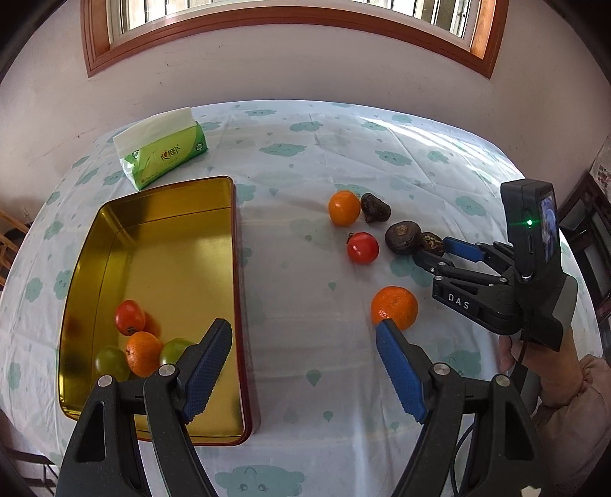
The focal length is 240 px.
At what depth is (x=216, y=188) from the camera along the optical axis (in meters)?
0.231

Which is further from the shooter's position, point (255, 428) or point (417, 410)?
point (255, 428)

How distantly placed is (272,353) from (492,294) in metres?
0.179

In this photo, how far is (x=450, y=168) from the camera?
365 mm

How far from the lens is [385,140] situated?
1.286 feet

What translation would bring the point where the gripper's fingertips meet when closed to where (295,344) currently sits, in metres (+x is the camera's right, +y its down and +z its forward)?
(-0.007, 0.035, 0.054)

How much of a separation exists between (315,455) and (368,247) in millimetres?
187

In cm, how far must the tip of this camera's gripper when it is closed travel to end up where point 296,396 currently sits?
7.7

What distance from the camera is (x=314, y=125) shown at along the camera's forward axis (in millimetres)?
400

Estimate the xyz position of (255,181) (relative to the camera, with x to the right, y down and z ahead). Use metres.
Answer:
(-0.064, -0.102, 0.293)

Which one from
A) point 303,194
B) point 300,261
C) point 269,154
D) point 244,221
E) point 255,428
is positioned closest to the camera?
point 255,428

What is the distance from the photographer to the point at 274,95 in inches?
25.20

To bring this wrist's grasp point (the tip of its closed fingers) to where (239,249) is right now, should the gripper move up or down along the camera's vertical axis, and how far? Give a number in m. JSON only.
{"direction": "up", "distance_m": 0.046}

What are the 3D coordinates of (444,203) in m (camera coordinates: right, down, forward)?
(0.209, -0.084, 0.298)

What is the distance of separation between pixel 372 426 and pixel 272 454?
0.081 metres

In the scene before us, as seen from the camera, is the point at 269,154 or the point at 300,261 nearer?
the point at 300,261

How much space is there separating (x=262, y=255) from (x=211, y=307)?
0.233ft

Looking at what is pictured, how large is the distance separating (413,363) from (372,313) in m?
0.114

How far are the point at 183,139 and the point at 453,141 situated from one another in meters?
0.596

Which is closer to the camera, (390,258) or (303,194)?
(390,258)

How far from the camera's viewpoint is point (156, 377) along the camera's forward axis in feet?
0.208

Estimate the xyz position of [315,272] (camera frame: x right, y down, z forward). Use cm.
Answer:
(1.1, 1.2, 22.3)

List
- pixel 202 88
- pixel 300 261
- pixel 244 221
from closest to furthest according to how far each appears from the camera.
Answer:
1. pixel 300 261
2. pixel 244 221
3. pixel 202 88

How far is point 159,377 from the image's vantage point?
0.064 m

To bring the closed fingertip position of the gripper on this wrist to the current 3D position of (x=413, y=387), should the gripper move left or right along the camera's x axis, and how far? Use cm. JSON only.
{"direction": "right", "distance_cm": 3.9}

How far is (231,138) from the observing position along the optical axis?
1.184 feet

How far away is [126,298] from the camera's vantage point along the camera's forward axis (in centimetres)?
19.1
